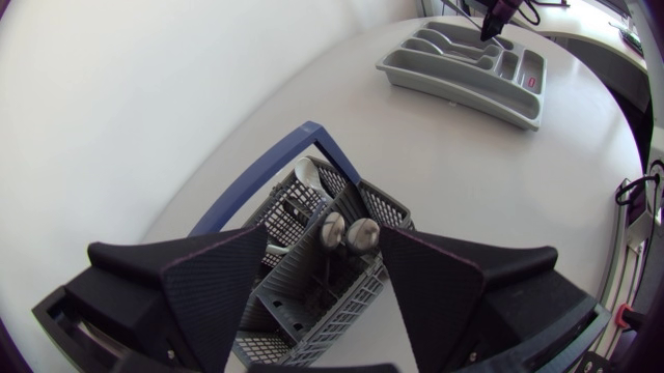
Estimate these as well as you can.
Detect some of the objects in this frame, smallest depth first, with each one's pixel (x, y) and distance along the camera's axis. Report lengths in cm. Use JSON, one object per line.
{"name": "silver spoon", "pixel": [362, 236], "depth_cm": 19.6}
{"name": "gray dishwasher cutlery basket", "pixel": [289, 316], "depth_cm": 20.6}
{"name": "silver spoon", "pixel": [331, 235], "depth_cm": 21.9}
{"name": "gray plastic cutlery tray", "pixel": [506, 82], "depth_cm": 32.0}

